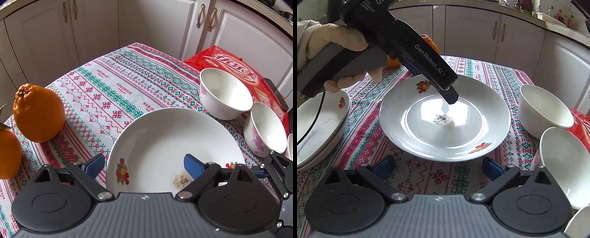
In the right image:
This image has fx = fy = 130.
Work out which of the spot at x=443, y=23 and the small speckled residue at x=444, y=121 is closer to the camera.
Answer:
small speckled residue at x=444, y=121
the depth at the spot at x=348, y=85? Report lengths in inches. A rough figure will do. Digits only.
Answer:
5
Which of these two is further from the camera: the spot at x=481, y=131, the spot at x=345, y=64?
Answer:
spot at x=481, y=131
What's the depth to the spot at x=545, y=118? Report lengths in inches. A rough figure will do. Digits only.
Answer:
5
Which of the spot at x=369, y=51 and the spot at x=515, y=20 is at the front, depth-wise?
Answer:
spot at x=369, y=51
